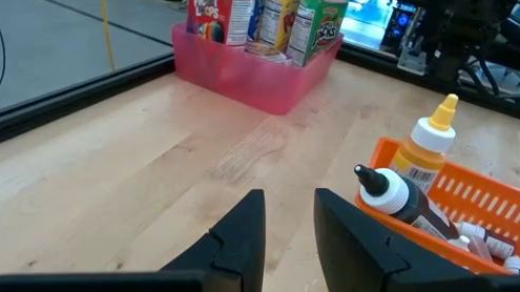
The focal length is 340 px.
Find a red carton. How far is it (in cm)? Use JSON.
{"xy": [219, 2], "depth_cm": 40.7}
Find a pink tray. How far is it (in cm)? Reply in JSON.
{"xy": [270, 85], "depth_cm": 40.5}
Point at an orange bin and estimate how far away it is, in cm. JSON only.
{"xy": [478, 201], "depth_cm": 28.6}
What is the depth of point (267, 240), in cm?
25.6
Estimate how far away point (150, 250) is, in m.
0.229
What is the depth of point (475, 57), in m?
0.596
